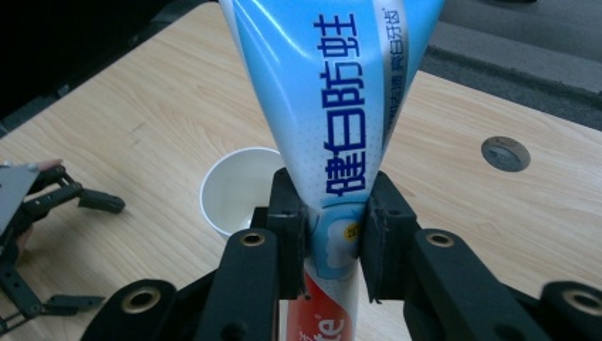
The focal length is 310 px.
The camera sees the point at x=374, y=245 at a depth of 7.9 cm.
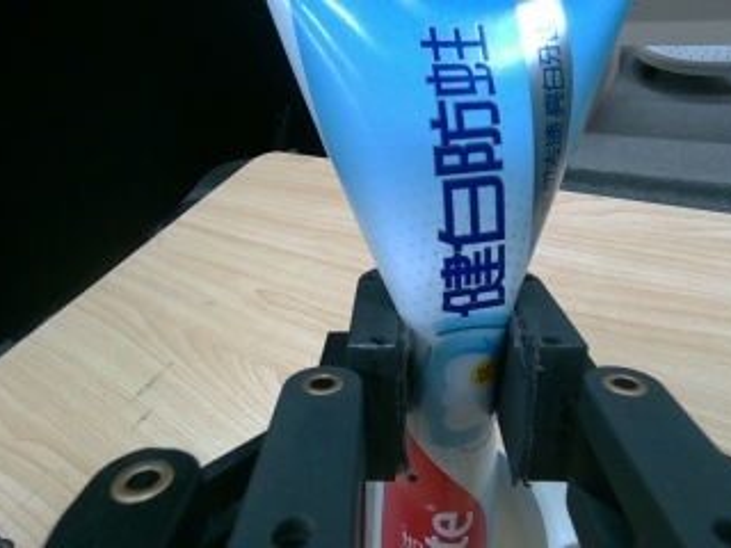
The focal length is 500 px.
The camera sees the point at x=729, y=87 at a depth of 157.1 cm.
